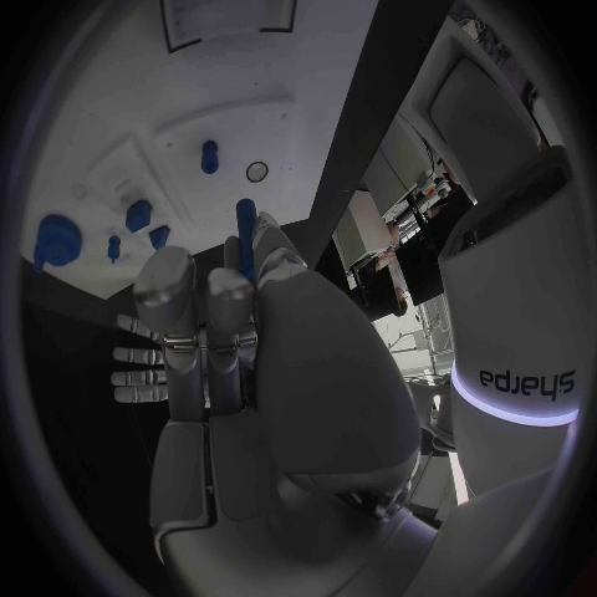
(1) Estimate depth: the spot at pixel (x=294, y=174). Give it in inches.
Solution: 6.5
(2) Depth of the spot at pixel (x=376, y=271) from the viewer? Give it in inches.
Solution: 59.8
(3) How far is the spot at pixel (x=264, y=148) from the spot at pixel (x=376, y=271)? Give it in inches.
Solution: 64.1
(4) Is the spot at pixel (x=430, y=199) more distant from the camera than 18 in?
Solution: yep
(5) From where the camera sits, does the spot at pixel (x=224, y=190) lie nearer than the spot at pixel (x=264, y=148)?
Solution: nope
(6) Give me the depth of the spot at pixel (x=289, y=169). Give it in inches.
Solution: 6.2
